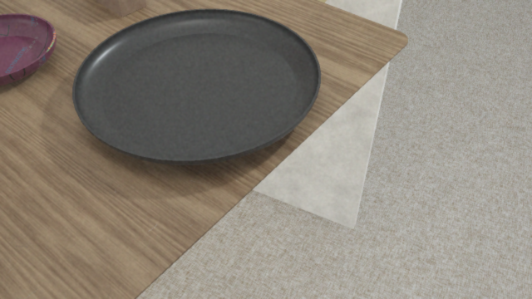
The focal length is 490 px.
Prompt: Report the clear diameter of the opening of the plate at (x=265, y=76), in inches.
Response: 7 inches

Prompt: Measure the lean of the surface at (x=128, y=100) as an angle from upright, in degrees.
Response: 90 degrees

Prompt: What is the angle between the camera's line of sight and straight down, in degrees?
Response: 44 degrees

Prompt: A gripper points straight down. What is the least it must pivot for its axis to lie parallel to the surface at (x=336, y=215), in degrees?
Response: 0 degrees

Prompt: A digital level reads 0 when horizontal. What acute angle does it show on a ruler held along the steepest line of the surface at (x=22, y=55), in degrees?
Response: 0 degrees

